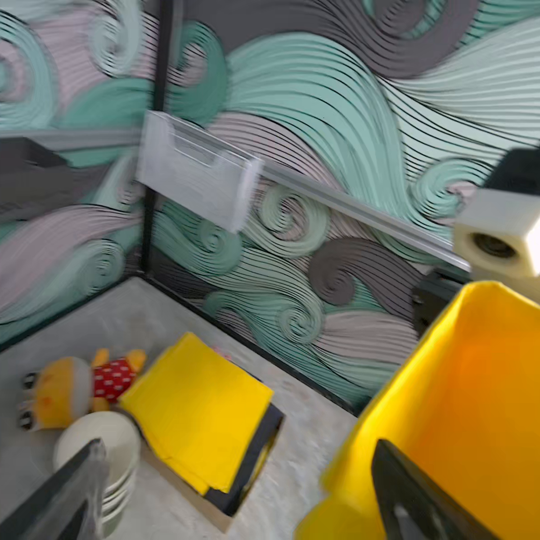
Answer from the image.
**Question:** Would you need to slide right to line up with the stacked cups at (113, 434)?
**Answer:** no

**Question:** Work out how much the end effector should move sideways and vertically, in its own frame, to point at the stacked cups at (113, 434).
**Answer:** It's 15.3cm to the left and 24.2cm down.

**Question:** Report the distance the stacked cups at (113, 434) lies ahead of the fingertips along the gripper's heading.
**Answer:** 19.4cm in the pointing direction.

